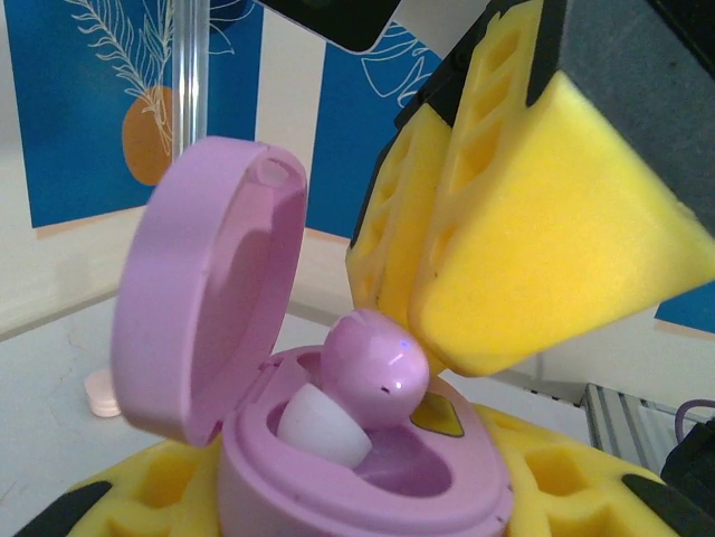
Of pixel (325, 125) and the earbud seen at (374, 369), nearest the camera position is the earbud seen at (374, 369).
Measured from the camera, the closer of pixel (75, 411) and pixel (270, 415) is pixel (270, 415).
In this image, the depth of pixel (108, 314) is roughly 635 millimetres.
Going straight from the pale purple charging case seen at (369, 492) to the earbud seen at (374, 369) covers 16 millimetres.
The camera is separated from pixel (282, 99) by 705 millimetres.
